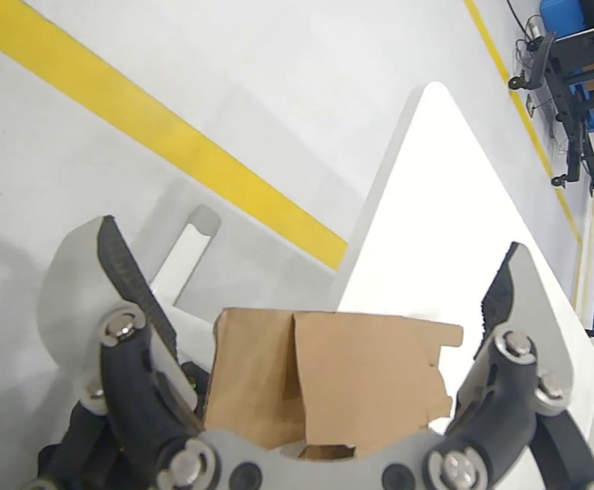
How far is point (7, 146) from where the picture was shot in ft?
1.988

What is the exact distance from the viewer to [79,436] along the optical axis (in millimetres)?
83

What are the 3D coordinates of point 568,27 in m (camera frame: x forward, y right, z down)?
(2.264, 1.955, -1.569)

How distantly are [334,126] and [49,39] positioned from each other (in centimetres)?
70.9

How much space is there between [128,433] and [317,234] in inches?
38.10

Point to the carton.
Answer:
(325, 381)

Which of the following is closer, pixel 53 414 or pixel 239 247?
pixel 53 414

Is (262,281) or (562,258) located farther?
(562,258)

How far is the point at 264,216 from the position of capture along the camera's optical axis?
36.34 inches

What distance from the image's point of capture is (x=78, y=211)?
67.5cm

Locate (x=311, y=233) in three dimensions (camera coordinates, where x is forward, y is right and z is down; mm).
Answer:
(1021, 43, -34)

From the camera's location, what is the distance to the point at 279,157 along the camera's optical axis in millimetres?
948

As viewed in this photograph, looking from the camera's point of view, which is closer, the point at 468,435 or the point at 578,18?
the point at 468,435

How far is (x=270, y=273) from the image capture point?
936mm

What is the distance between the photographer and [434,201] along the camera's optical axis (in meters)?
0.289

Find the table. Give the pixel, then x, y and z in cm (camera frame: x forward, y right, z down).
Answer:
(450, 189), at (30.6, 13.8, -4.9)

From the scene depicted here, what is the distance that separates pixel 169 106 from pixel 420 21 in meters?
1.143

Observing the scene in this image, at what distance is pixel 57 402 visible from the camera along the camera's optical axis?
26.00 inches

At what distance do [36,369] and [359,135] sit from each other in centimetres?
100.1
